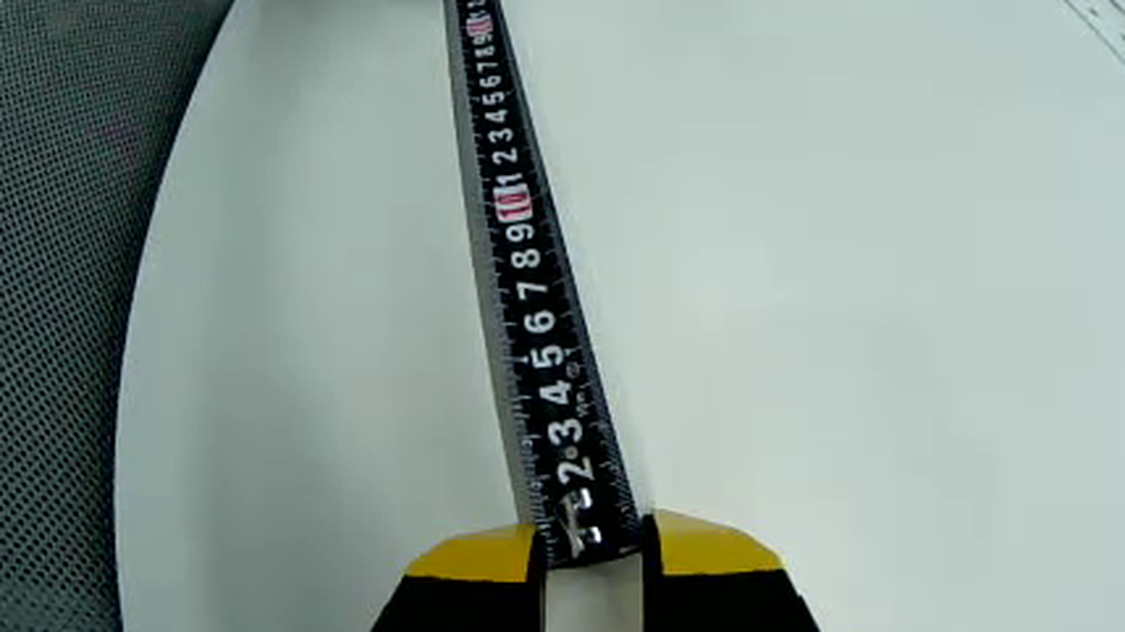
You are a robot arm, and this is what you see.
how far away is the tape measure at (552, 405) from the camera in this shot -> 5.3 inches
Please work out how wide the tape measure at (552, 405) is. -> 1.0 inches
